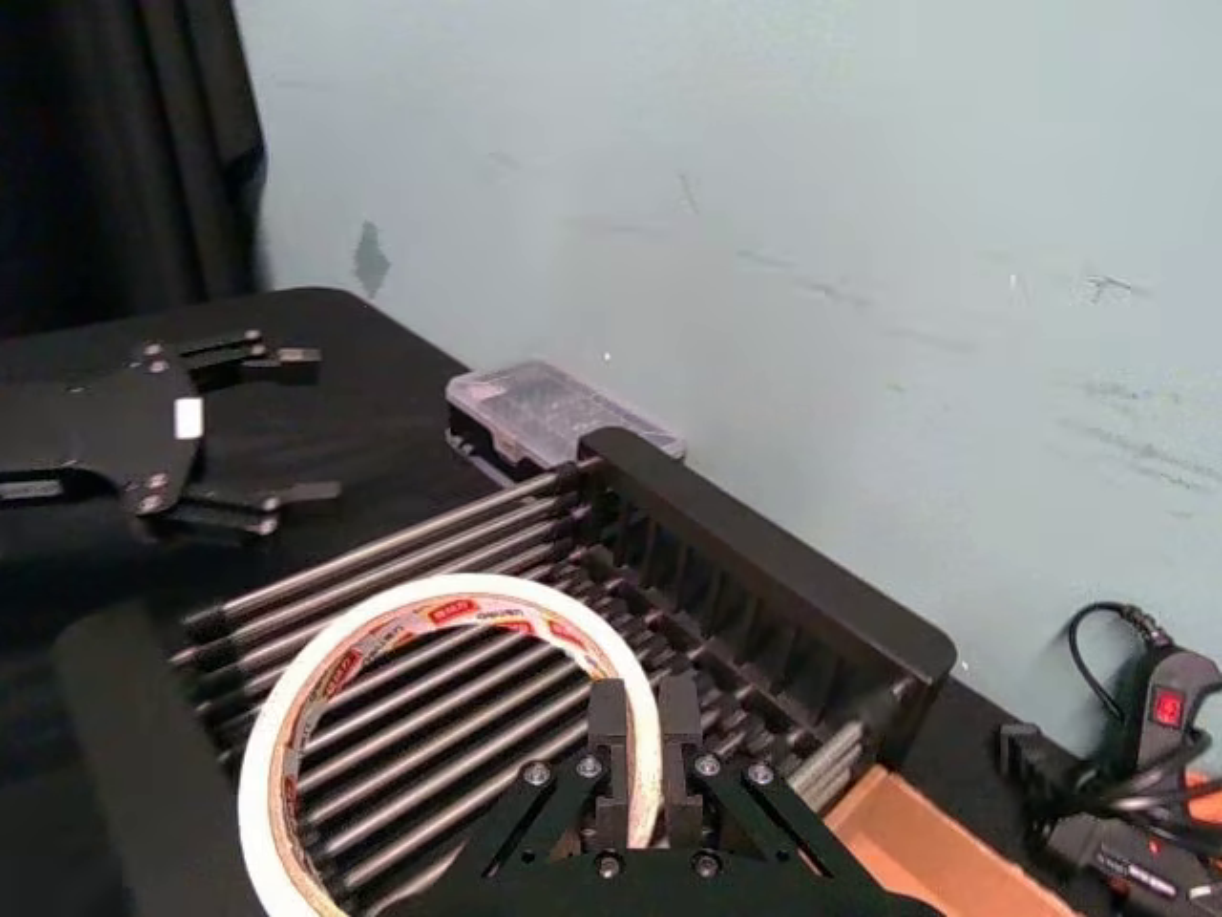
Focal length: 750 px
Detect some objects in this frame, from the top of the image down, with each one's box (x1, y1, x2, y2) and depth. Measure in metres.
1. clear plastic box: [447, 361, 685, 468], 0.512 m
2. black dish rack: [55, 430, 955, 917], 0.341 m
3. orange cardboard box: [825, 768, 1077, 917], 0.305 m

